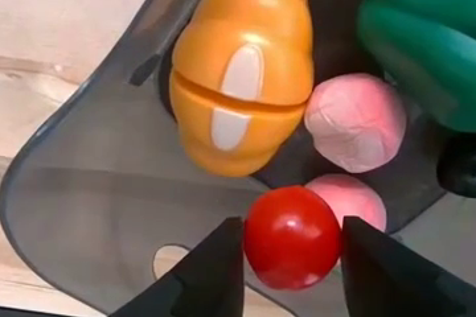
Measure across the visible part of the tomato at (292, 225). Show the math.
Real span ≈ 2.4 cm
Endpoints: (292, 186), (292, 288)
Span in the image = 288 − 186 = 102 px
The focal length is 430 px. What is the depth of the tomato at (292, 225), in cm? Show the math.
Distance = focal length × real span ÷ span in the image = 430 × 2.4 ÷ 102 = 10.1 cm
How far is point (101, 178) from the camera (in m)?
0.181
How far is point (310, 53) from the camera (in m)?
0.128
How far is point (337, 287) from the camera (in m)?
0.212
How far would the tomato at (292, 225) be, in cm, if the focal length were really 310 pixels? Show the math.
Distance = focal length × real span ÷ span in the image = 310 × 2.4 ÷ 102 = 7.3 cm
